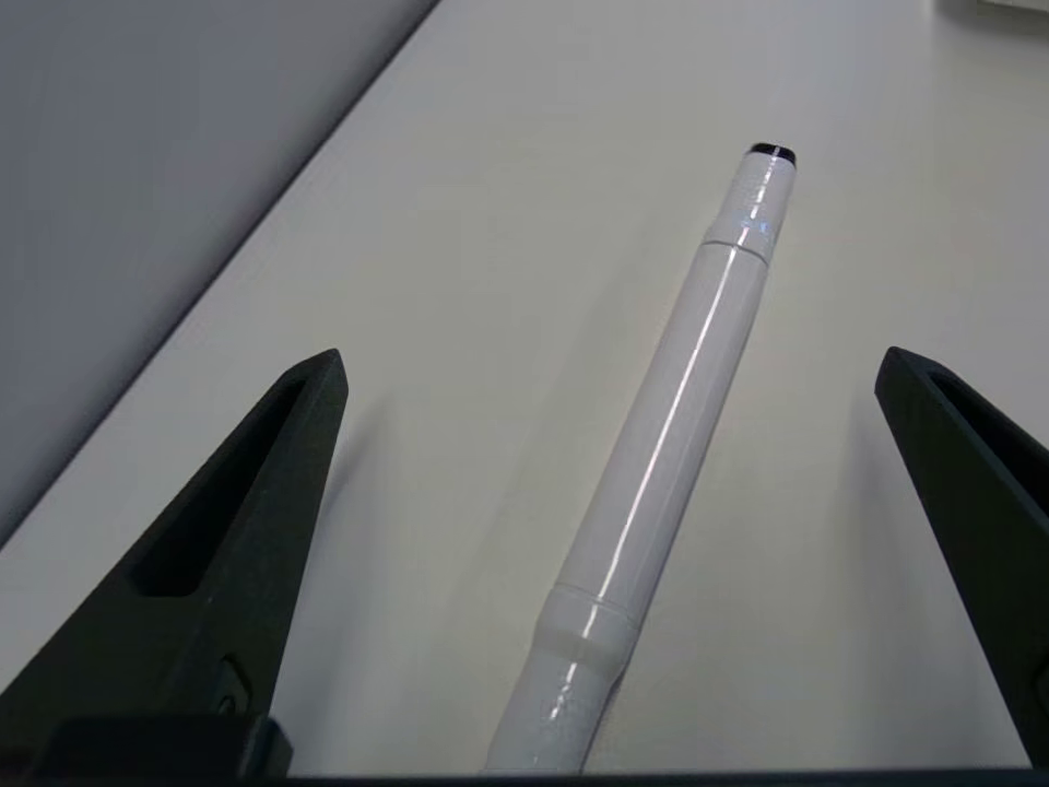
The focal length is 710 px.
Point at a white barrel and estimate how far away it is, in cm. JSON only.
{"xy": [671, 421], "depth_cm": 14.6}
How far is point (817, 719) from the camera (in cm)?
12.3
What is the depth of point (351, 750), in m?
0.123
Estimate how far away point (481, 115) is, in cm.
20.6
